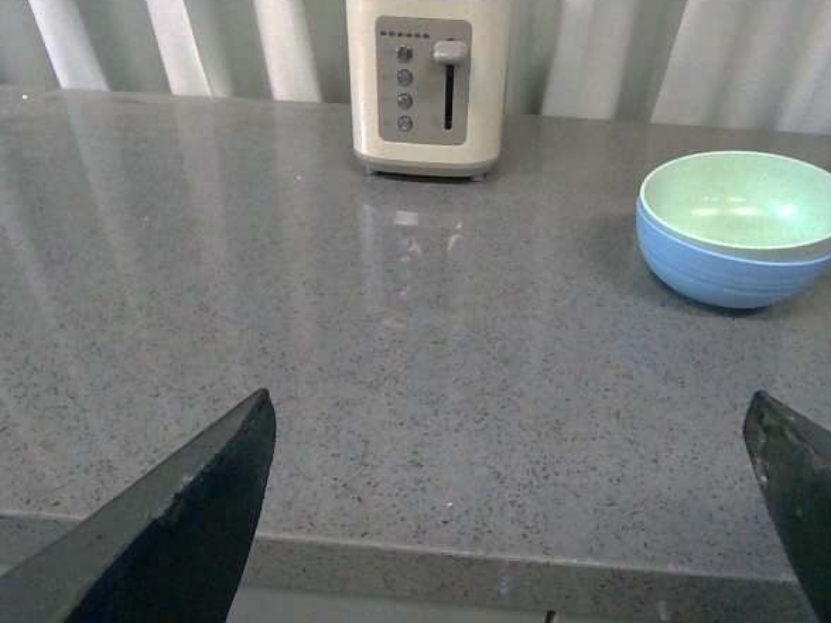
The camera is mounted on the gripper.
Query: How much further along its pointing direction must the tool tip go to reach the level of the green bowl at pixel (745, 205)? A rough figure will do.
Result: Around 35 cm forward.
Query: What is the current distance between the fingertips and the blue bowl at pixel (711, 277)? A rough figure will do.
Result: Estimated at 32 cm.
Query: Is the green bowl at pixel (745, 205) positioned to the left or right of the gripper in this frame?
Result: My answer: right.
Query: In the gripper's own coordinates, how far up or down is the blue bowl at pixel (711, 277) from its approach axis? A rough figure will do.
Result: It's 11 cm down.
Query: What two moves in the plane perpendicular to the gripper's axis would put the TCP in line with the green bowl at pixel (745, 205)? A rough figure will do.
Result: Go 23 cm right and 10 cm down.
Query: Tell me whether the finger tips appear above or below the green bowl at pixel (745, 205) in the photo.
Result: The finger tips appear below the green bowl at pixel (745, 205) in the photo.
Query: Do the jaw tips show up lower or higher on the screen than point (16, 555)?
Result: In the picture, the jaw tips appear higher than point (16, 555).
